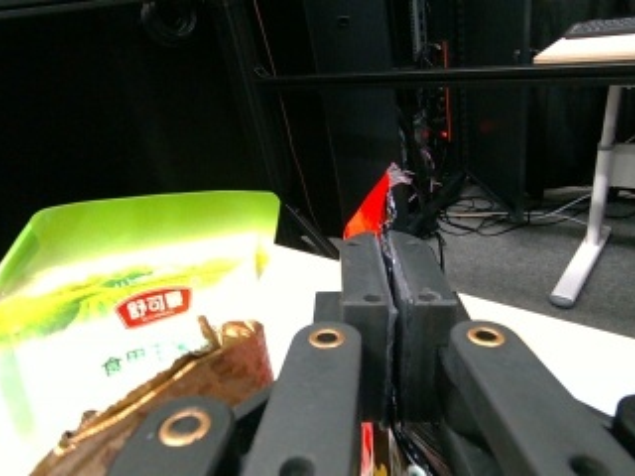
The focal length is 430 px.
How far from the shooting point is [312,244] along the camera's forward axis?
5.079ft

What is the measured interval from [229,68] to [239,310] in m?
1.232

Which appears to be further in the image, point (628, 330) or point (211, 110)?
point (211, 110)

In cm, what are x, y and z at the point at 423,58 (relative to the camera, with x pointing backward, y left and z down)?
(-169.7, -42.7, -71.9)

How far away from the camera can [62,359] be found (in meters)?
0.229

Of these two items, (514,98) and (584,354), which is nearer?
(584,354)

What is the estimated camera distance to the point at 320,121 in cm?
160.0

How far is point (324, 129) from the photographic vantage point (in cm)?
162.1

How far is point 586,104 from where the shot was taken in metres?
1.617

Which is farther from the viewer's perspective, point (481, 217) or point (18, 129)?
point (481, 217)

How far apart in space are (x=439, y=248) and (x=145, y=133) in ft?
3.595

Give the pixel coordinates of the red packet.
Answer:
[372, 209]

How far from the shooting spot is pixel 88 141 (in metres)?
1.139

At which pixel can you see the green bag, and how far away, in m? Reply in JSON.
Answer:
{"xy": [126, 298], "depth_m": 0.245}

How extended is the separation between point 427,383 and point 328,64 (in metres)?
1.549

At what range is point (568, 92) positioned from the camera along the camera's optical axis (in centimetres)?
163.2

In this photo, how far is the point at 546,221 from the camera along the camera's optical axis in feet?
5.579

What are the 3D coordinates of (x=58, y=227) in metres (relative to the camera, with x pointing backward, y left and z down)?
(-0.218, 0.126, -0.005)

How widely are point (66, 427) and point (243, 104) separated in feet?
4.148
